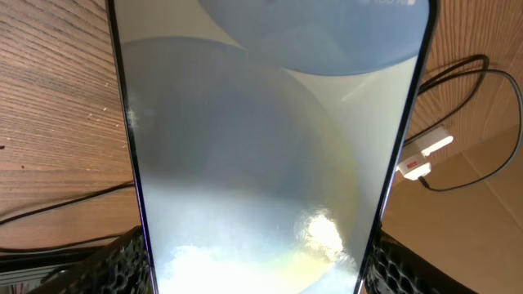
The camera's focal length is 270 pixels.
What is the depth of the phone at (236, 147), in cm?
7.6
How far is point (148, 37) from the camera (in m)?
0.064
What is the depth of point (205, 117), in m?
0.072
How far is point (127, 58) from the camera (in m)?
0.066
